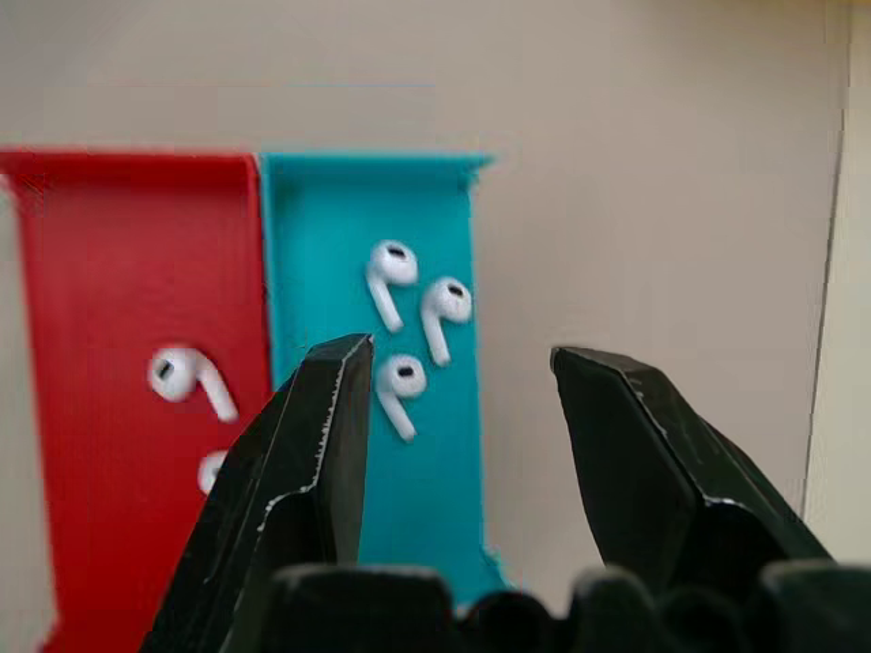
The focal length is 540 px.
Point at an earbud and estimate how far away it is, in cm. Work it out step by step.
Pixel: (391, 261)
Opposite edges: (379, 312), (402, 243)
Size in pixels = √((402 - 379)² + (312 - 243)²) = 73 px
True size ≈ 2.4 cm
Distance = focal length · true size / size in pixels = 540 · 2.4 / 73 = 17.8 cm
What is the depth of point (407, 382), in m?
0.185
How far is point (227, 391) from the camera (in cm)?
17.5
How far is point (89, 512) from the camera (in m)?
0.168
